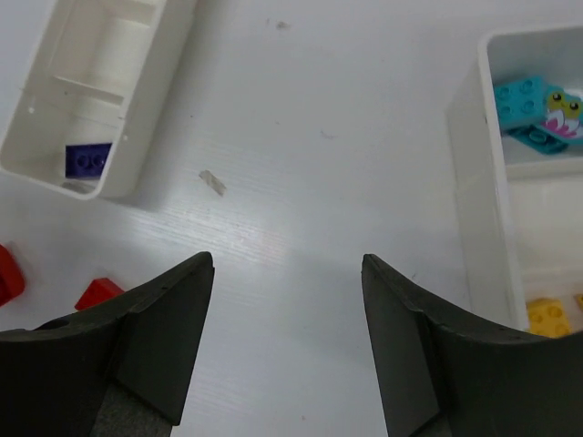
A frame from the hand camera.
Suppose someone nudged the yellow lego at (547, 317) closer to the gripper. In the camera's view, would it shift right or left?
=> Left
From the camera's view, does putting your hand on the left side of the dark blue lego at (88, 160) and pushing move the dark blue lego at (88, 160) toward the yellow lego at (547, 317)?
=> Yes
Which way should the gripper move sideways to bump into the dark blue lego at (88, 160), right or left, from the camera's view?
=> Left
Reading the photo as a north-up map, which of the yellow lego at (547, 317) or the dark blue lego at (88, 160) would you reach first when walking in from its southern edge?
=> The yellow lego
